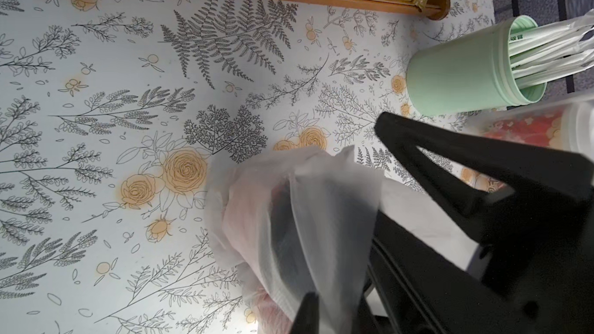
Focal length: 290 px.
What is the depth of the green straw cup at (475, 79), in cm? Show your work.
Actual size ≈ 9.6 cm
Edges: (468, 34), (480, 109)
Size in the image = √((480 - 468)² + (109 - 34)²) = 76 px
Depth = focal length × actual size / size in the image = 290 × 9.6 / 76 = 36.6 cm
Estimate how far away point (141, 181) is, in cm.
26.9
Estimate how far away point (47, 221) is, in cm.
23.4
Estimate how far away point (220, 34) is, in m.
0.31
